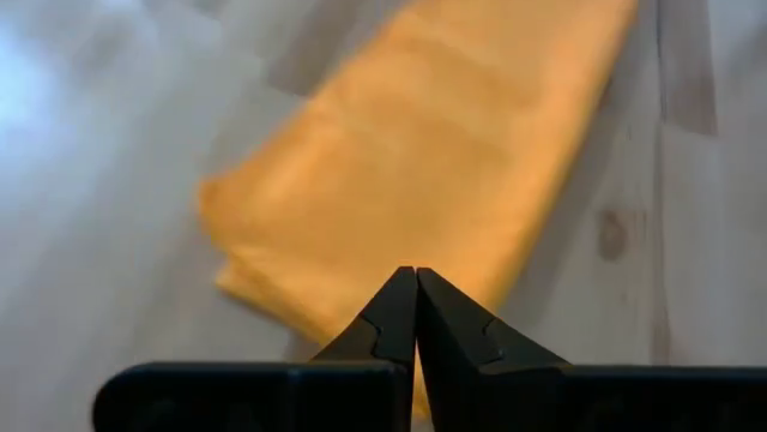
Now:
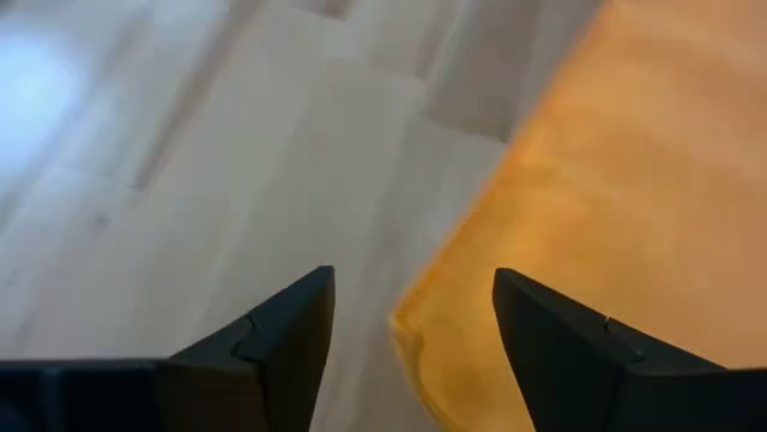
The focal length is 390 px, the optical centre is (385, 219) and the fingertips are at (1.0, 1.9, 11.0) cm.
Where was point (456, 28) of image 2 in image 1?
[295, 26]
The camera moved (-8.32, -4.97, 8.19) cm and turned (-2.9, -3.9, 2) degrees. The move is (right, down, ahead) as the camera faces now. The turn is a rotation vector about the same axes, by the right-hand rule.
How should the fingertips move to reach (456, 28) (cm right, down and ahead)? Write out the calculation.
In image 1: (295, 26)
Lens distortion: small
Corrected for the turn = (295, 26) rotated by (2.9, 3.9, -2) degrees = (314, 7)
Disparity in x = 314 − 456 = -142 px
Pixels from centre = 314 − 385 = -71 px
Depth = (focal length × move right − pixels from centre × move ahead) ÷ disparity = (390 × (-8.32) − (-71) × 8.19) ÷ (-142) = (-3244.8 − (-581.49)) ÷ (-142) = -2663.31 ÷ (-142) = 18.8 cm
Right of the camera = (x − centre x) × depth ÷ focal length = (456 − 385) × 18.8 ÷ 390 = 3.4 cm
Down from the camera = (y − centre y) × depth ÷ focal length = (28 − 219) × 18.8 ÷ 390 = -9.2 cm
From the fingertips = (right, down, depth) − fingertips = (3.4, -9.2, 18.8) − (1.0, 1.9, 11.0) = (2.4, -11.1, 7.8) cm
Between the fingers? no
